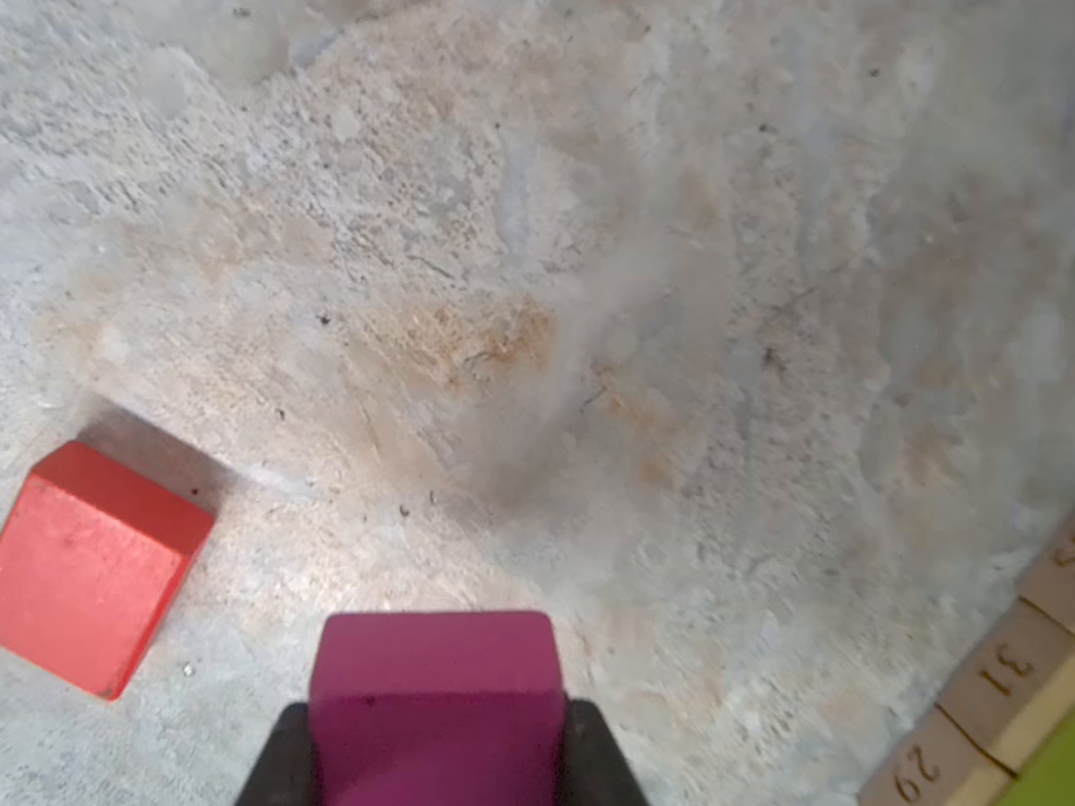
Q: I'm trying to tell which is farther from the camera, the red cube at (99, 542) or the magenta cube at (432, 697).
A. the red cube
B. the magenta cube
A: A
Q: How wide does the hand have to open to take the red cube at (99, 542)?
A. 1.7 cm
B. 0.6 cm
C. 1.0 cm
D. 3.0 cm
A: D
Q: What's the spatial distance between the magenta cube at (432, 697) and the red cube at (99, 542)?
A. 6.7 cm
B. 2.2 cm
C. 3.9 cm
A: A
